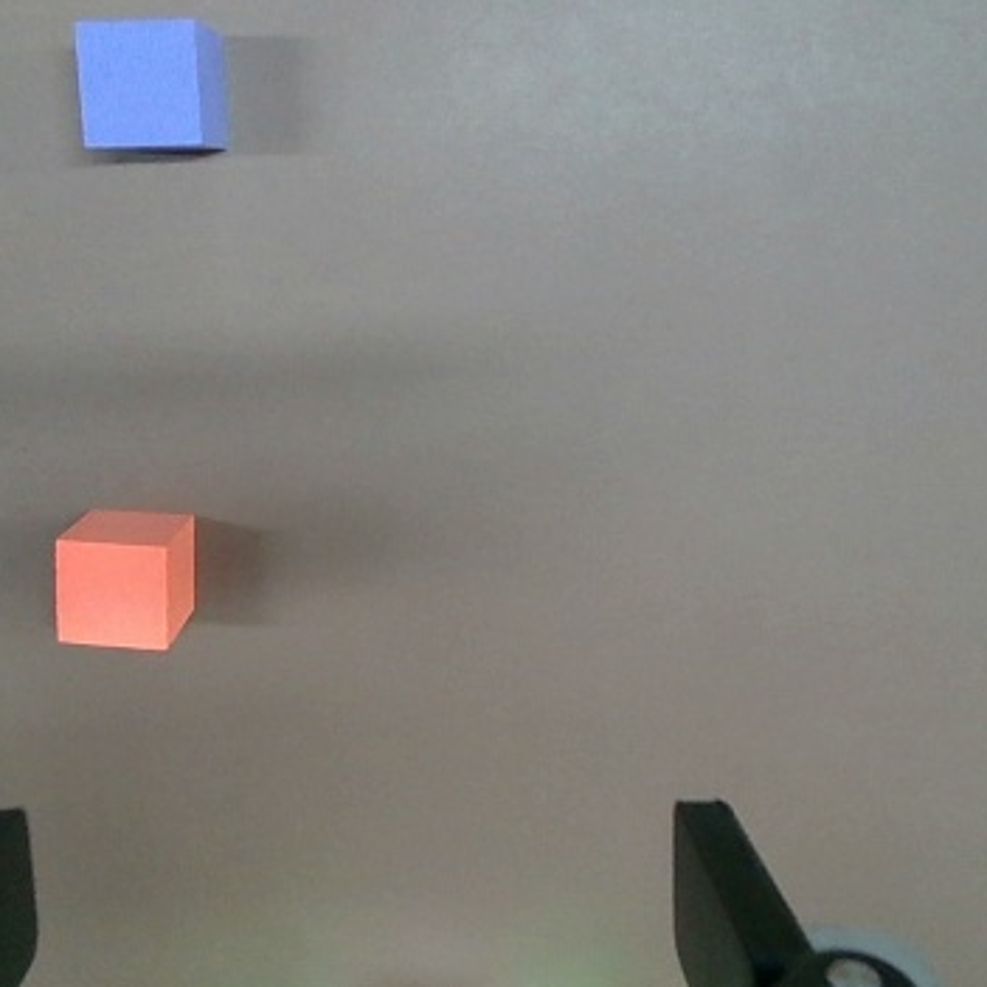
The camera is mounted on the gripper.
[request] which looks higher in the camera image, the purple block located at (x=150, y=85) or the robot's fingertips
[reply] The purple block located at (x=150, y=85)
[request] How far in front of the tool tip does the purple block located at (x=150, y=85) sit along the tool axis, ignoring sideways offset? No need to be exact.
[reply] 15 inches
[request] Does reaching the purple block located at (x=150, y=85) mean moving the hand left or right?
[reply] Left
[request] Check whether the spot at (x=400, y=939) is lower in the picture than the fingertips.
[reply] Yes
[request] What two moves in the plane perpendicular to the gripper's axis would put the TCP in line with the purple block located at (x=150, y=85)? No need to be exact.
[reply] Left by 5 inches; up by 7 inches
